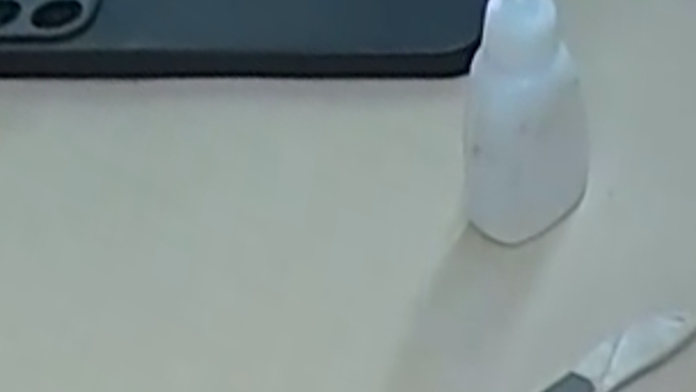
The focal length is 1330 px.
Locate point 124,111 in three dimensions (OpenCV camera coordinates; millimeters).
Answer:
(-64, -24, 389)

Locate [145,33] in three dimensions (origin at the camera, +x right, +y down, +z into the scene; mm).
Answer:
(-59, -48, 398)

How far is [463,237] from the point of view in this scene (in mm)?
331

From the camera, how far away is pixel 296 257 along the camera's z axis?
340mm

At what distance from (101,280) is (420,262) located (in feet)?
0.262

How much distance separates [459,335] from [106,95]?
140mm

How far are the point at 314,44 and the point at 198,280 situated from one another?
0.272ft

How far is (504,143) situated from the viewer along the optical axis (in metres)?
0.308

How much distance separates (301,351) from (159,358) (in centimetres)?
3.3

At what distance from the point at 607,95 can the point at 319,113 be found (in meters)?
0.081

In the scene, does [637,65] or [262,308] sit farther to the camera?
[637,65]

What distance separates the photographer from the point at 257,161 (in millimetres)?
369

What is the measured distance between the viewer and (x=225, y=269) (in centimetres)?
33.9

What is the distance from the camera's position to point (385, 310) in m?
0.321

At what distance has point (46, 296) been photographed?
0.337 metres

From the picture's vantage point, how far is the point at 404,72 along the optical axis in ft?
1.233

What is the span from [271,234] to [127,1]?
105 millimetres

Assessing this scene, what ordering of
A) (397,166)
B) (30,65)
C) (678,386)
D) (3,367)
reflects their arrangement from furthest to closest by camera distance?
(30,65)
(397,166)
(3,367)
(678,386)

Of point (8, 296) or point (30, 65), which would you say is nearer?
point (8, 296)

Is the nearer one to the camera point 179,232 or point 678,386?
point 678,386

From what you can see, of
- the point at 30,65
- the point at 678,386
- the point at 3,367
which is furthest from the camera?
the point at 30,65

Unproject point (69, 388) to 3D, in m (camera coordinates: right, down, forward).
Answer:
(-0.064, 0.044, 0.316)

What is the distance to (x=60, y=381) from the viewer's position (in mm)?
317
